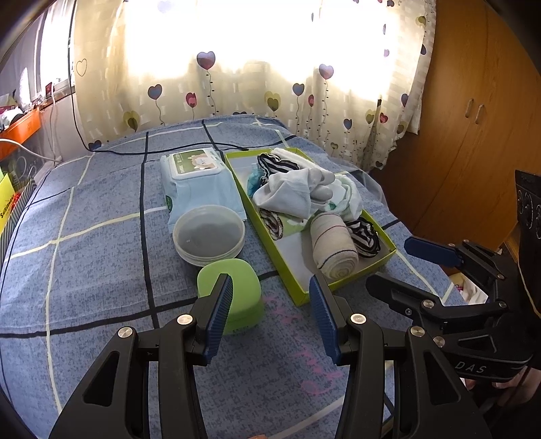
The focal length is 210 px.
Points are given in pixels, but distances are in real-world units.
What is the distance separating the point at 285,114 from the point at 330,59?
0.974 ft

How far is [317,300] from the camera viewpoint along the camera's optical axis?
0.318 ft

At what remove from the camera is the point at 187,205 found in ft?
0.737

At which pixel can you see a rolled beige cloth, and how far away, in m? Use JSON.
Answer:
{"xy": [333, 250], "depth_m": 0.204}

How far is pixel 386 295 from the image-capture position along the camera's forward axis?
115 mm

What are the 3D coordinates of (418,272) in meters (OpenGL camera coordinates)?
(0.222, -0.069, -0.246)

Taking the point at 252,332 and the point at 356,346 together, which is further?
the point at 252,332

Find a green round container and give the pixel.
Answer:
[237, 287]

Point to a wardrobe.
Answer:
[473,118]

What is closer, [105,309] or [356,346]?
[356,346]

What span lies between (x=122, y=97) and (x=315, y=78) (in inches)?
25.87

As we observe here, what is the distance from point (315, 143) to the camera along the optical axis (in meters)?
0.839

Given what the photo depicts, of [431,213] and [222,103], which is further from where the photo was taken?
[431,213]

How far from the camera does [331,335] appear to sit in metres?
0.072

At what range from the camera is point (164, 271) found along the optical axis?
0.212 meters

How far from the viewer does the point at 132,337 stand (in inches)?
2.34

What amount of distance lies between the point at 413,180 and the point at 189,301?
1040 millimetres

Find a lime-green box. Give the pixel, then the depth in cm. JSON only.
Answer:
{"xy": [389, 252], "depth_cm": 24.6}

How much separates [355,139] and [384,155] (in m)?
0.179

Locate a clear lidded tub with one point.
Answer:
(209,235)

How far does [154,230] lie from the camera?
9.90 inches

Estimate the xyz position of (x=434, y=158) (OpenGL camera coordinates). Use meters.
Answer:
(0.751, 0.308, -0.684)
